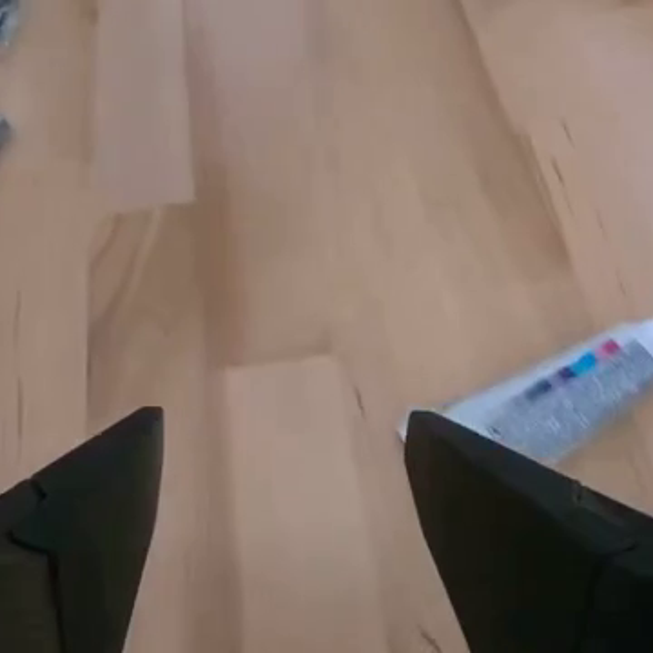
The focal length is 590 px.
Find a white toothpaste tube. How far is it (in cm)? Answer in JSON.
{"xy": [543, 410], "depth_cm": 18.0}
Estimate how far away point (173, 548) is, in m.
0.189
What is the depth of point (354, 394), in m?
0.205
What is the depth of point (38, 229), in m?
0.255
